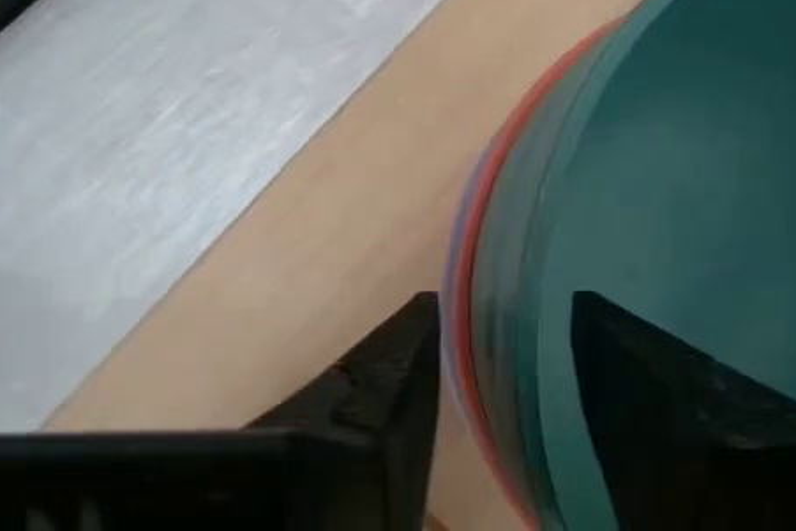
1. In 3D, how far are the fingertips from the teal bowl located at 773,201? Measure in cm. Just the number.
12.2
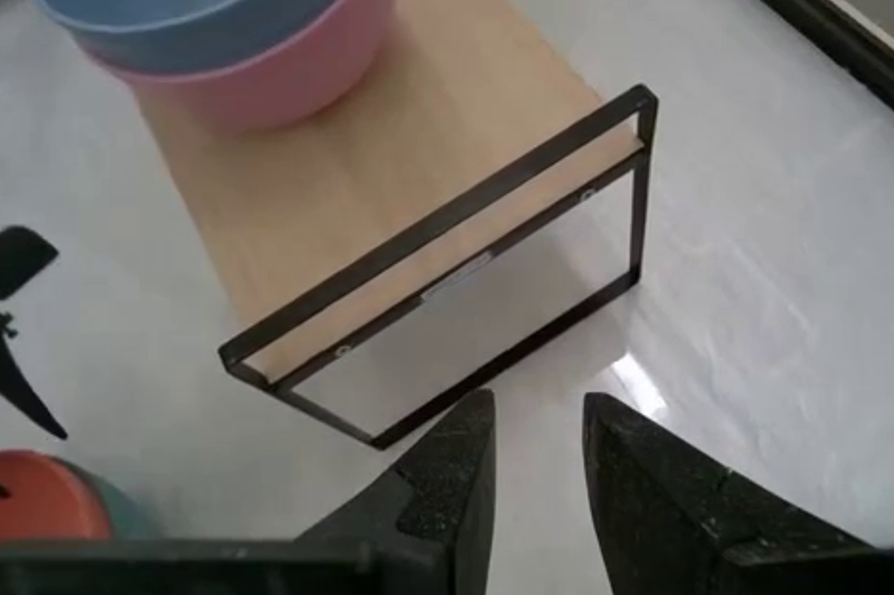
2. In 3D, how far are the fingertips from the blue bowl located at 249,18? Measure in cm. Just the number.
20.4
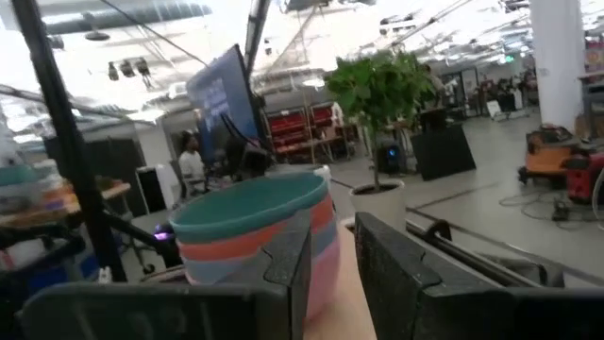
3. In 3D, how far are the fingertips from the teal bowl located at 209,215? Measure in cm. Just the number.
25.0
